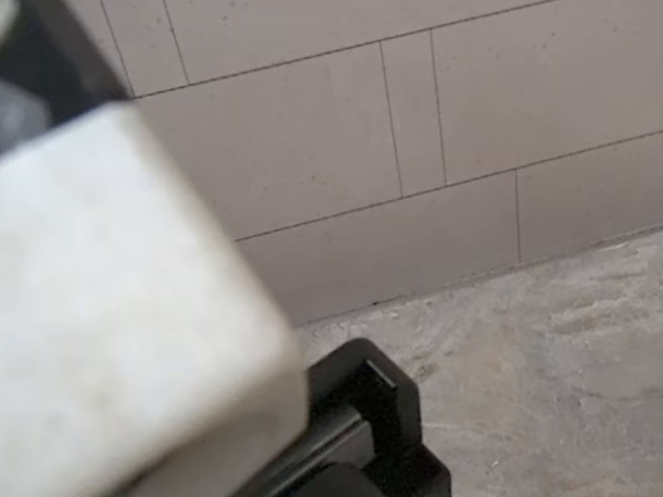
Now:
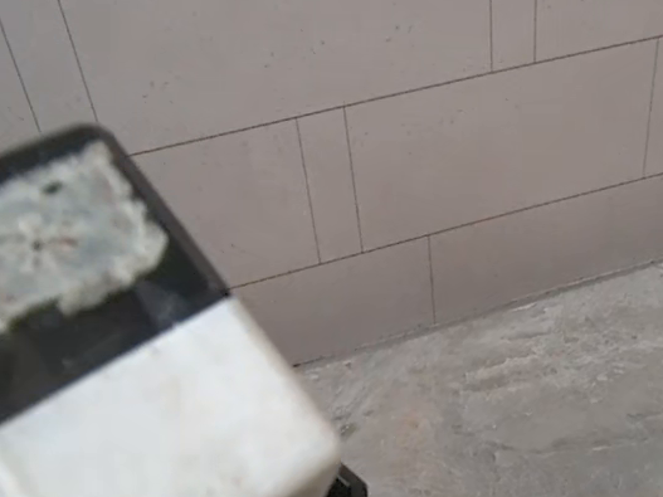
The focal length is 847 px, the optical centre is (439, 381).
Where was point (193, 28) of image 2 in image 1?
out of view
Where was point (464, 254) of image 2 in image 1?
[553, 190]
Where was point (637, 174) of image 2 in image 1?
out of view
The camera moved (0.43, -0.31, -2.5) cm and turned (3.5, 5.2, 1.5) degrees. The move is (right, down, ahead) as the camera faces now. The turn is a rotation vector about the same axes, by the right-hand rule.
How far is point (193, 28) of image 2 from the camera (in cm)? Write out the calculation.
Match in image 1: out of view, so can't triangulate
Depth by eye ~ 57.8 cm
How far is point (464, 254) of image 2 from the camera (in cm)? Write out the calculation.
Match in image 1: (553, 190)
Lens distortion: small, but non-square pixels can throw off triangulation
Depth by eye ~ 76.3 cm
